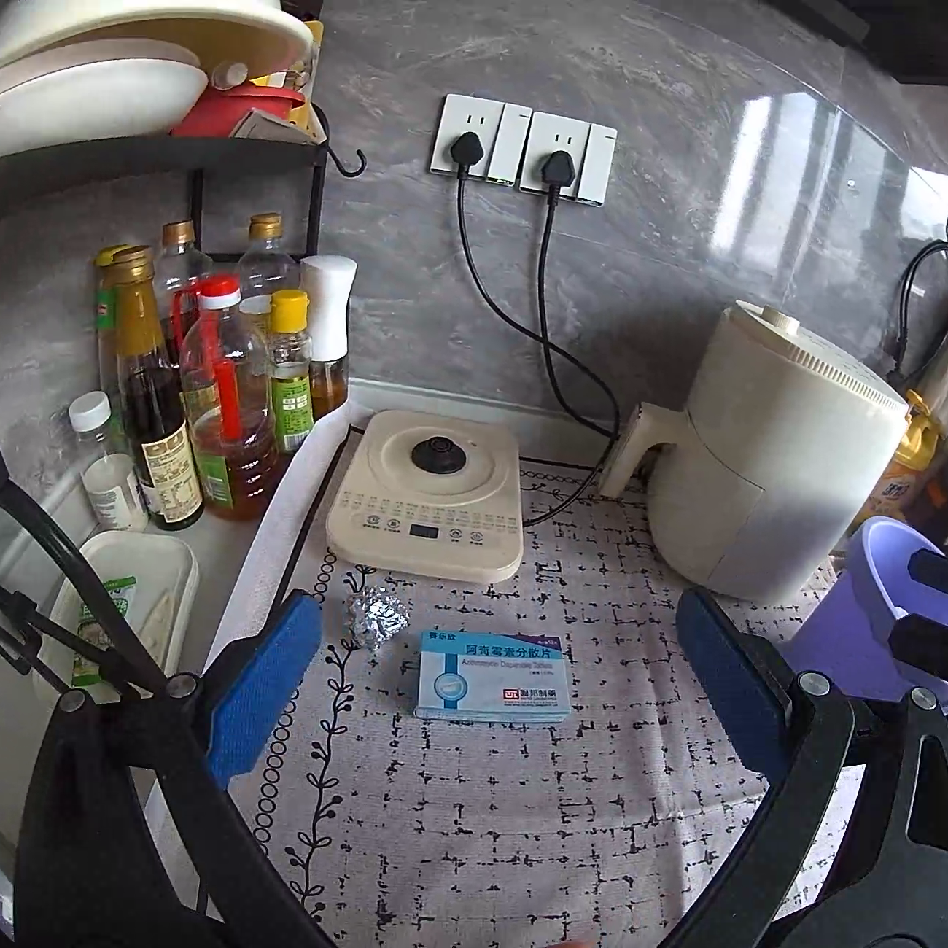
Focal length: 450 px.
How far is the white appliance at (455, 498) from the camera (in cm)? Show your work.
Actual span: about 16.9 cm
Endpoints: (342, 481), (520, 509)
Span in the image = sqrt((520 - 342)^2 + (509 - 481)^2) = 180 px
Distance from the camera = focal length * actual span / span in the image = 450 * 16.9 / 180 = 42.2 cm
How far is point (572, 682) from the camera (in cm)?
31.2
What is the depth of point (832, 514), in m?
0.33
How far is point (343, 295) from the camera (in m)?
0.40
